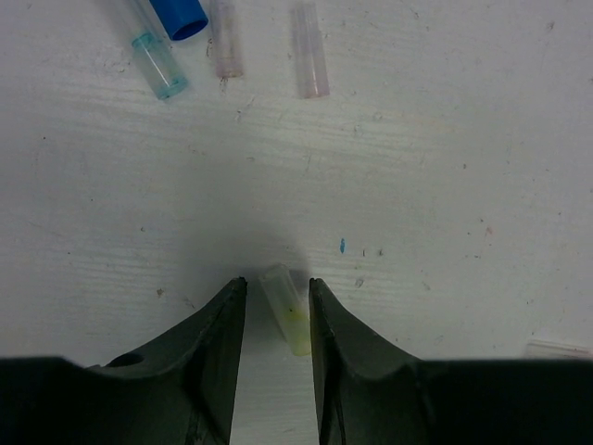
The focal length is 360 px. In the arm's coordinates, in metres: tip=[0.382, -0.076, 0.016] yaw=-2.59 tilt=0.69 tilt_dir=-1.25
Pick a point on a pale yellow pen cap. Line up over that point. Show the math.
Pale yellow pen cap: at (287, 311)
Spot straight below the gripper: (280, 280)
Offset right in the picture ≈ 0.003 m
Offset up in the picture ≈ -0.014 m
Picture right, in the arm's axes = (cos(yaw), sin(yaw)) = (cos(-2.59), sin(-2.59)) = (-0.852, -0.524)
Picture up, in the arm's axes = (-sin(yaw), cos(yaw)) = (0.524, -0.852)
Move = offset right · picture right + offset up · picture up = 0.003 · (-0.852, -0.524) + (-0.014) · (0.524, -0.852) = (-0.010, 0.010) m
Goal = tip + move = (0.382, -0.076) + (-0.010, 0.010) = (0.372, -0.066) m
Distance to move = √((-0.010)² + 0.010²) = 0.014 m
Lined up to begin with (within 0.02 m)? 0.014 < 0.02, so yes
